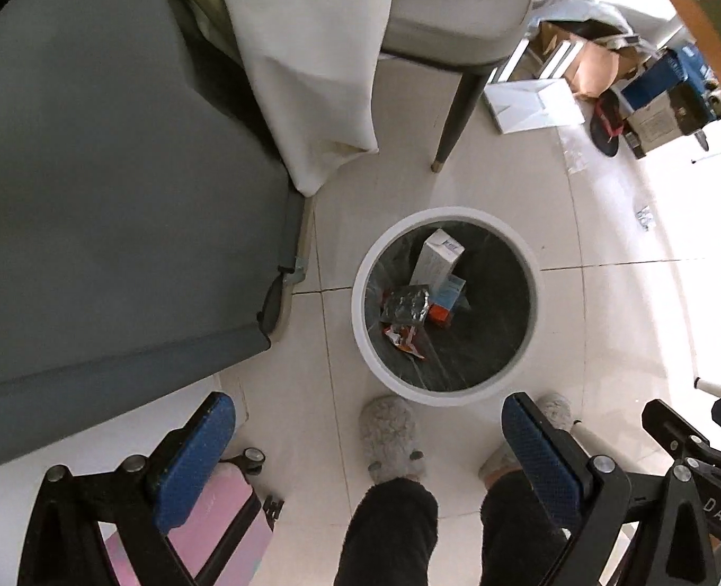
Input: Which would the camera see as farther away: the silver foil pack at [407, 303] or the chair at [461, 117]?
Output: The silver foil pack
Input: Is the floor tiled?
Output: Yes, the floor is covered in light tiles.
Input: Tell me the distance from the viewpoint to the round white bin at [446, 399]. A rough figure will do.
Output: ~39 cm
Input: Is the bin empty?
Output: No, it isn't.
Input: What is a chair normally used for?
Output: Sitting on
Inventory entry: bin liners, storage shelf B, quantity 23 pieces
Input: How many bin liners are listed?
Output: 23 pieces
